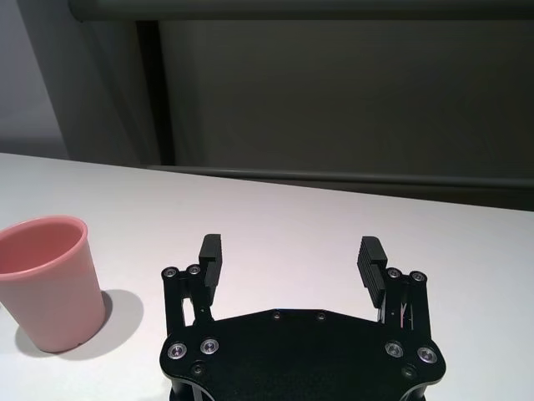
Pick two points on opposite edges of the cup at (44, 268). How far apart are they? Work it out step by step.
True size ≈ 10.1 cm
Opposite edges: (33, 220), (64, 352)
Size in the image = √((64 - 33)² + (352 - 220)²) = 136 px
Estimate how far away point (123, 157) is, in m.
0.828
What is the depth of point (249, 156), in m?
0.987
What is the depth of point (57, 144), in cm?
62.0
